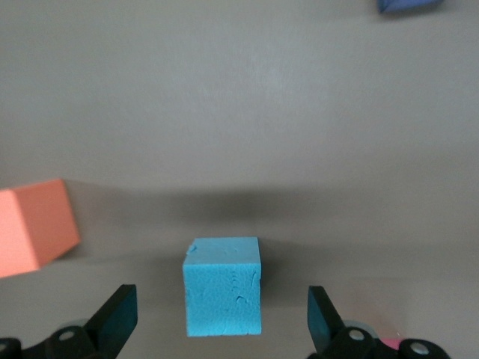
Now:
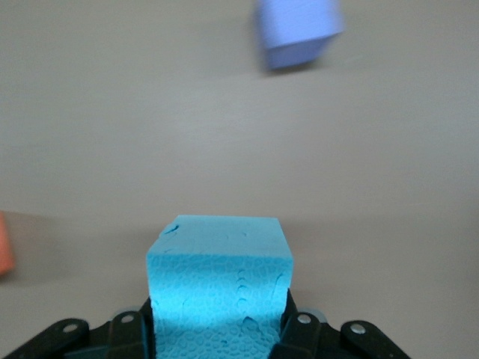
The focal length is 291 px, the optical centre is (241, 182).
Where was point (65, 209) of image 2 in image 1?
[134, 177]
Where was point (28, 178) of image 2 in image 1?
[91, 141]
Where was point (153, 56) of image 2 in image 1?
out of view
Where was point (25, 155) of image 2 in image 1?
[87, 114]
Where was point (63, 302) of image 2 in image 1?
[133, 279]
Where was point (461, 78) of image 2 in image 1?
out of view
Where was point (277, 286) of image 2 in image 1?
moved
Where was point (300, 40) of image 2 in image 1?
out of view
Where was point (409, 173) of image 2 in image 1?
out of view
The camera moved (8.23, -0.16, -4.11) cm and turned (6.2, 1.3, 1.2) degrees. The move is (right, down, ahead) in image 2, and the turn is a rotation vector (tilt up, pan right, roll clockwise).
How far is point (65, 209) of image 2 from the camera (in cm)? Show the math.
Match in image 1: (134, 177)
Lens distortion: small
With the camera's turn undone = (134, 177) rotated by (-6.2, -1.3, -1.2) degrees = (126, 211)
Parallax in x = 126 − 65 = 61 px
Pixels from centre = 126 − 241 = -115 px
Depth = (focal length × move right − pixels from centre × move ahead) / parallax = (291 × 8.23 − (-115) × (-4.11)) / 61 = (2394.93 − 472.65) / 61 = 1922.28 / 61 = 31.5 cm
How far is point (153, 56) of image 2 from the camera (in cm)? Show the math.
Match in image 1: out of view, so can't triangulate
Depth by eye ≈ 30.5 cm
